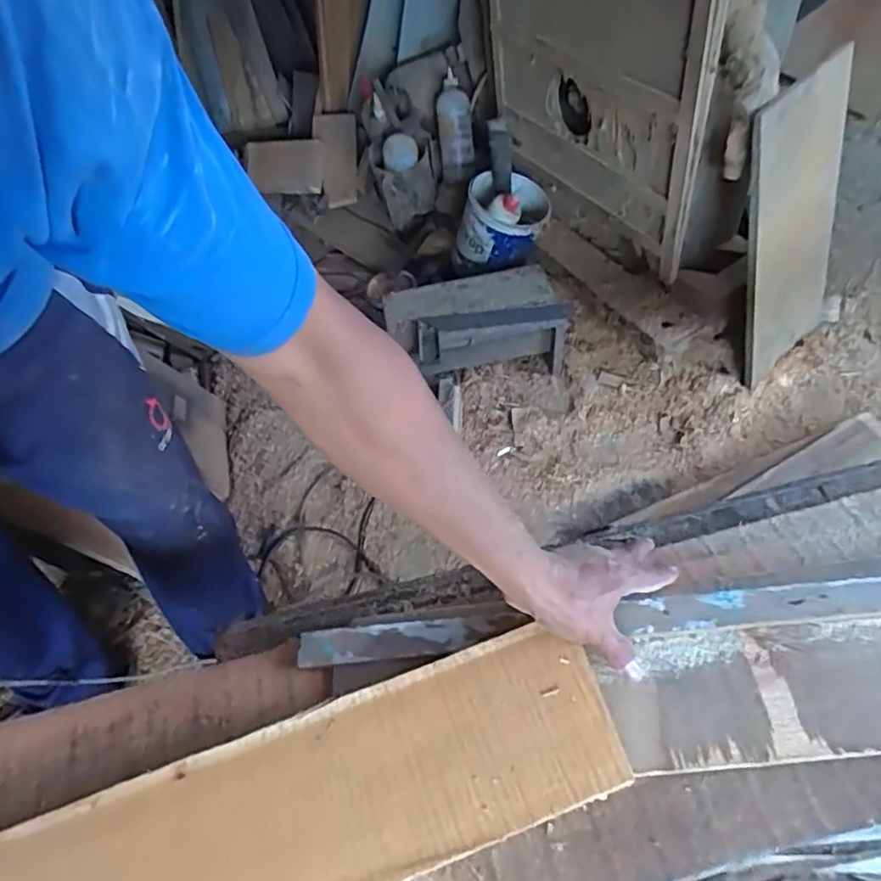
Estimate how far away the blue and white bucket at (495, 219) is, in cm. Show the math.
Edge pixels: (490, 170), (490, 271)
Real size ≈ 23.5 cm
Size in pixels = 271 - 170 = 101 px
Focal length ≈ 620 px
Depth = focal length * real size / size in pixels = 620 * 23.5 / 101 = 144.3 cm
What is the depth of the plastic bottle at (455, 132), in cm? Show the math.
Edge pixels: (449, 66), (458, 182)
Real size ≈ 31.0 cm
Size in pixels = sqrt((458 - 449)^2 + (182 - 66)^2) = 116 px
Depth = focal length * real size / size in pixels = 620 * 31.0 / 116 = 165.7 cm
